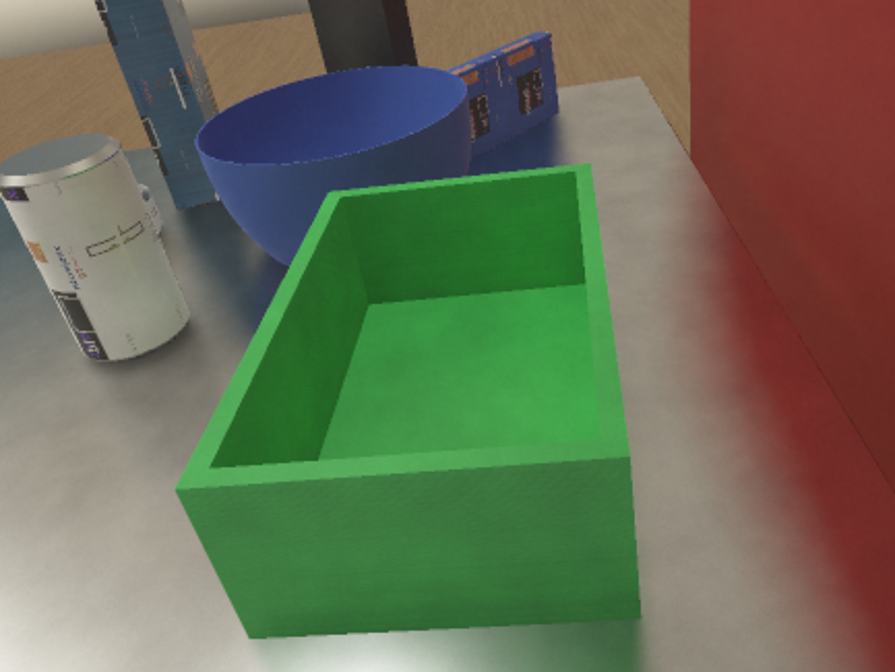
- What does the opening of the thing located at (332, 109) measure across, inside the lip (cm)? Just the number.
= 18.5
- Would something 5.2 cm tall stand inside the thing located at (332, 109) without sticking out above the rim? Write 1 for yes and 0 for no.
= 1
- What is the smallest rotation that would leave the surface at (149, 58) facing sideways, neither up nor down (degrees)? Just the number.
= 0
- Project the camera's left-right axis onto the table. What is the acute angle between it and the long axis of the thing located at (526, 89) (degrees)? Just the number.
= 44
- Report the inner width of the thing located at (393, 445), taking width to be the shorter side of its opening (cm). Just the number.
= 13.0
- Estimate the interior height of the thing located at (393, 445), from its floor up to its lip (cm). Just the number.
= 7.1
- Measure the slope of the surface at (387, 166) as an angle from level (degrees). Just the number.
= 87
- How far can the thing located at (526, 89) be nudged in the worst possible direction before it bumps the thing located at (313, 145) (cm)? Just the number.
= 1.9
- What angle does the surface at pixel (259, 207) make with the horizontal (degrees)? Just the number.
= 82
